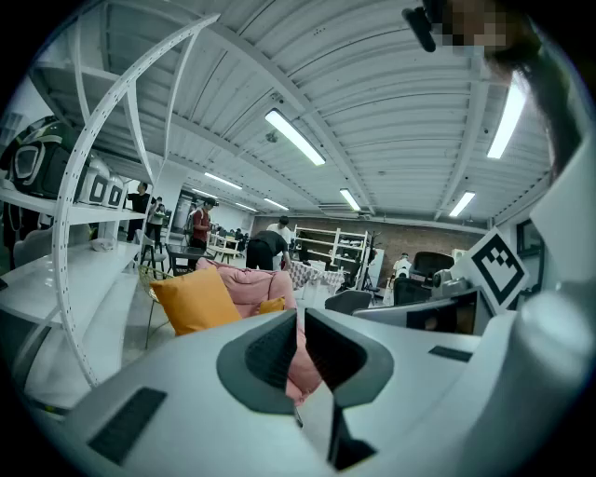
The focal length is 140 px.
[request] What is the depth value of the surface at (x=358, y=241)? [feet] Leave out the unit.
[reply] 14
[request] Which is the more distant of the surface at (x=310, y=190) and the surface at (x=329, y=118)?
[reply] surface at (x=310, y=190)
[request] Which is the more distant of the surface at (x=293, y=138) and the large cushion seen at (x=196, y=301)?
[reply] surface at (x=293, y=138)
